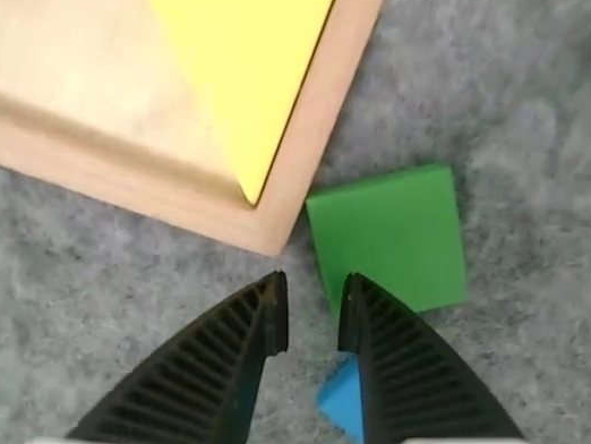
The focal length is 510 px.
[request] Is it the spot at 388,187 or the spot at 224,410 that's closer to the camera?
[reply] The spot at 224,410
[request] Guess how far the spot at 110,340 is from the lens.
[reply] 0.140 metres
[request] distance from camera to the spot at 403,75?
[reply] 0.123 metres
[request] What depth does the camera see the spot at 490,80 at?
[reply] 0.123 metres
[request] In this picture, how far from the camera is the spot at 472,443?
[reply] 0.074 metres
[request] How far away does the spot at 395,398 sit from the point where this was shot?
[reply] 0.088 metres
